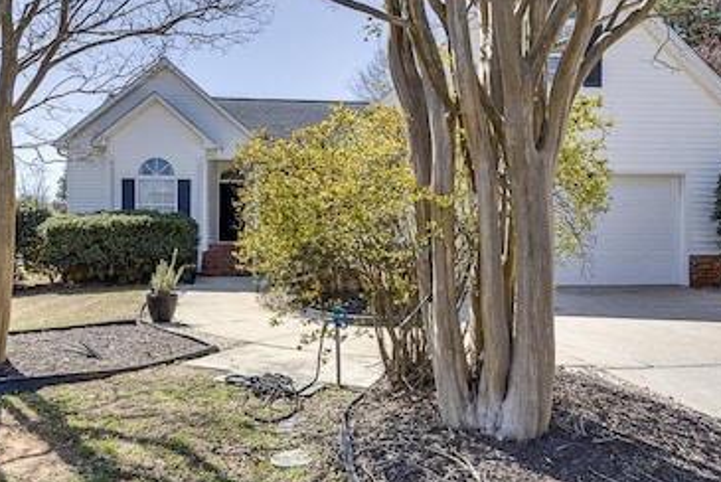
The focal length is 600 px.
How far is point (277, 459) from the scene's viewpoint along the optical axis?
11.6 feet

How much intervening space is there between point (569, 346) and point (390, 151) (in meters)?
3.61

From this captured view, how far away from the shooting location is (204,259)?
48.4ft

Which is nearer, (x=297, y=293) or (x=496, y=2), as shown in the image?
(x=496, y=2)

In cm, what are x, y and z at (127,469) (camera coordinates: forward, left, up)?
(330, 131, -128)

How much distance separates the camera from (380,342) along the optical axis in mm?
4260

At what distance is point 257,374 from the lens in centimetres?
525

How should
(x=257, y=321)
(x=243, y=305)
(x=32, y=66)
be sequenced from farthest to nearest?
1. (x=243, y=305)
2. (x=257, y=321)
3. (x=32, y=66)

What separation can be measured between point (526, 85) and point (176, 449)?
286 centimetres

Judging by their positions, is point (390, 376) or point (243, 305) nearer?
point (390, 376)

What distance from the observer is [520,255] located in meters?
3.19

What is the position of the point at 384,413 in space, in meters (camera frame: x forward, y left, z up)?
(3.89, -0.14, -1.11)

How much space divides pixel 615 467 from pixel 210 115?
48.4ft

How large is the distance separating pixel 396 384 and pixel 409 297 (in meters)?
0.65

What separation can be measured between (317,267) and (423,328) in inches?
34.8

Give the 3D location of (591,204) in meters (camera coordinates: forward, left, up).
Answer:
(4.15, -1.53, 0.24)

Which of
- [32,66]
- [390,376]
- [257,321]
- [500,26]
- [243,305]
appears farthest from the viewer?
[243,305]

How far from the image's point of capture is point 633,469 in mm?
3037

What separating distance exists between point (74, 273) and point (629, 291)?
452 inches

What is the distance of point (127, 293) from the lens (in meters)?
11.4

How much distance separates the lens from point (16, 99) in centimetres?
583

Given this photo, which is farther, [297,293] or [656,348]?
[656,348]

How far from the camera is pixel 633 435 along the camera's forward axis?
3.47 meters
